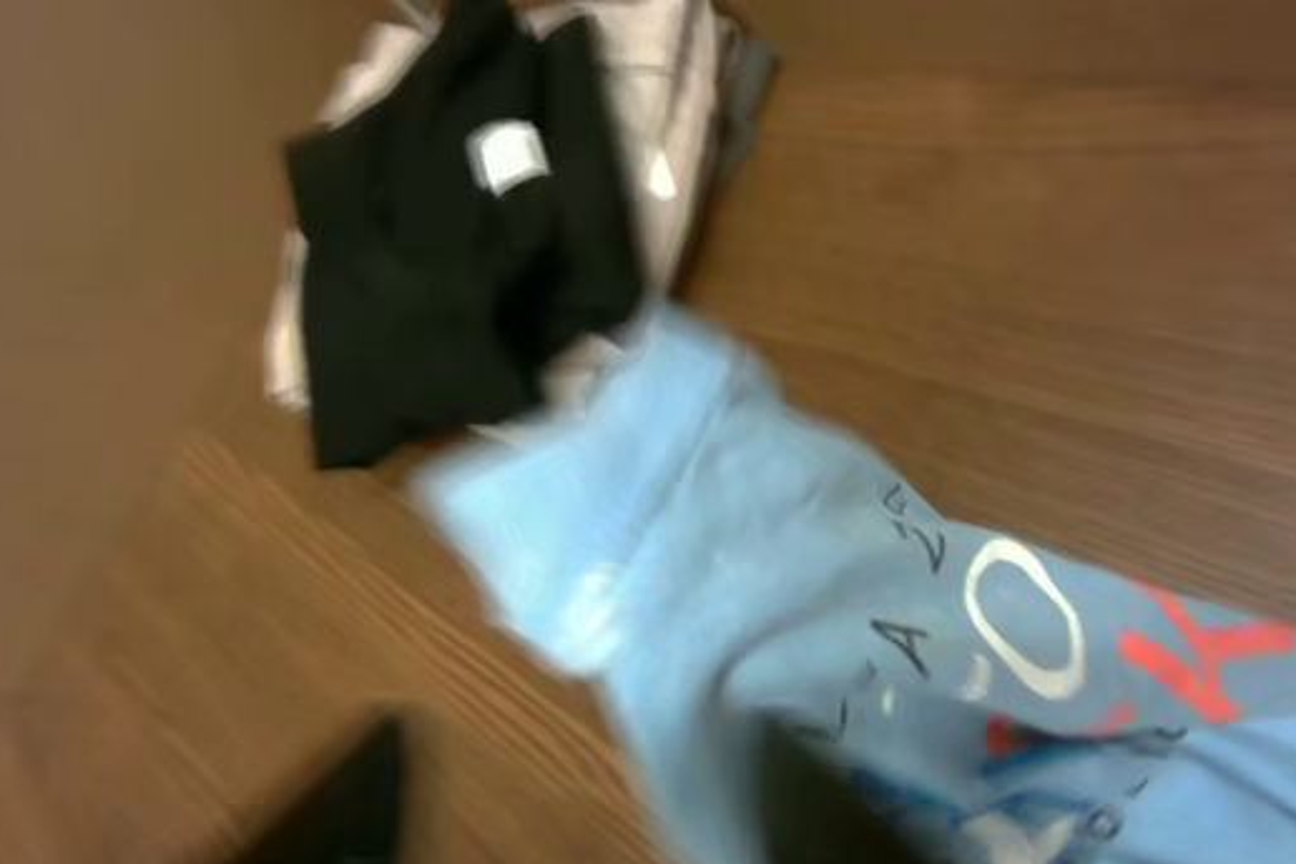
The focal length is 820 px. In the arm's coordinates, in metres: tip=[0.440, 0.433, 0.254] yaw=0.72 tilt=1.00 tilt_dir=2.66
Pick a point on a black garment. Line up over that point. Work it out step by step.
Black garment: pixel (460, 280)
Spot straight below the gripper: (935, 827)
Gap right in the picture: about -0.154 m
Gap up in the picture: about 0.236 m
Picture right, in the arm's axes = (cos(yaw), sin(yaw)) = (cos(0.72), sin(0.72)) = (0.752, 0.659)
Picture up, in the arm's axes = (-sin(yaw), cos(yaw)) = (-0.659, 0.752)
Move = gap right * picture right + gap up * picture up = -0.154 * (0.752, 0.659) + 0.236 * (-0.659, 0.752) = (-0.271, 0.076) m
Goal = tip + move = (0.440, 0.433) + (-0.271, 0.076) = (0.169, 0.509) m
Distance to move = sqrt((-0.271)^2 + 0.076^2) = 0.281 m
Lined up already (within 0.02 m)? 0.281 >= 0.02, so no
